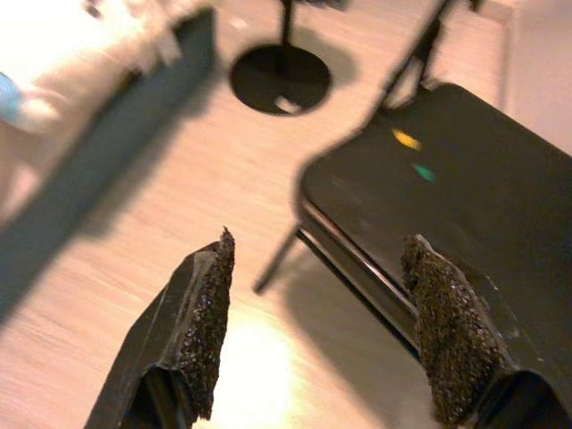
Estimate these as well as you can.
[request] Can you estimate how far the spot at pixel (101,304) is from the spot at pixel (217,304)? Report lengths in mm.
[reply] The spot at pixel (217,304) and the spot at pixel (101,304) are 799mm apart.
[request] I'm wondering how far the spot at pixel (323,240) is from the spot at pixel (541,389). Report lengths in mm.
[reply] The spot at pixel (323,240) lies at a distance from the spot at pixel (541,389) of about 410mm.
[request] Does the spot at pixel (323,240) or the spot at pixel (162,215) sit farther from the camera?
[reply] Of the two, the spot at pixel (323,240) and the spot at pixel (162,215), the farther is the spot at pixel (162,215).
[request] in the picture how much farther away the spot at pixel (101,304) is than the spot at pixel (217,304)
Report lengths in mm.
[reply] The camera's distance to the spot at pixel (101,304) is greater than its distance to the spot at pixel (217,304) by 684mm.
